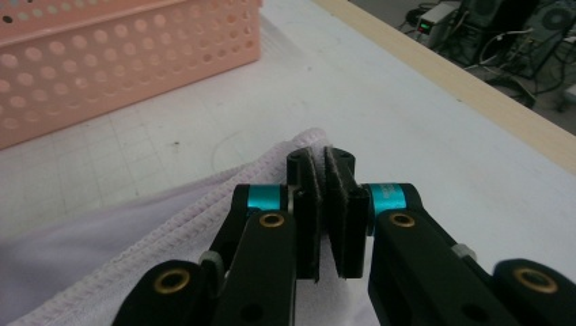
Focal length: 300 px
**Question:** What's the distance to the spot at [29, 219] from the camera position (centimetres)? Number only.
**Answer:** 20.4

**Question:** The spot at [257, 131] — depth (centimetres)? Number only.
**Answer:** 25.5

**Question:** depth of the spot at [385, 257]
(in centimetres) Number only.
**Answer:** 6.7

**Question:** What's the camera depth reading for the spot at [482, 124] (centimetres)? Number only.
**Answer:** 25.8

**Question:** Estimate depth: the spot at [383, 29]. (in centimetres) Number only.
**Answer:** 38.2

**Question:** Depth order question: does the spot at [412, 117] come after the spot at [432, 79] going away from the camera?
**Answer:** no

